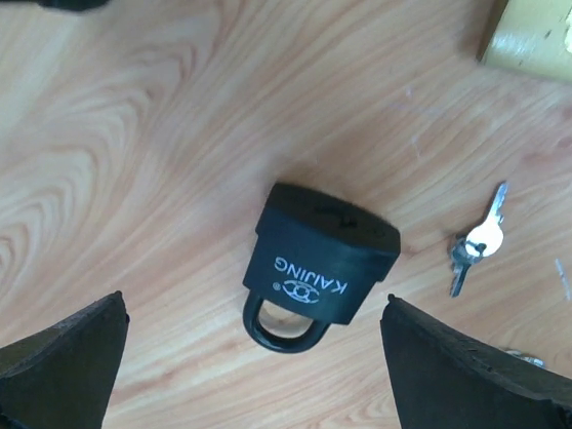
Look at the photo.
> Find the true width of the black lock @ x=327, y=250.
Roughly 5.0 cm
> What's the depth to the black lock @ x=327, y=250?
Roughly 17.4 cm
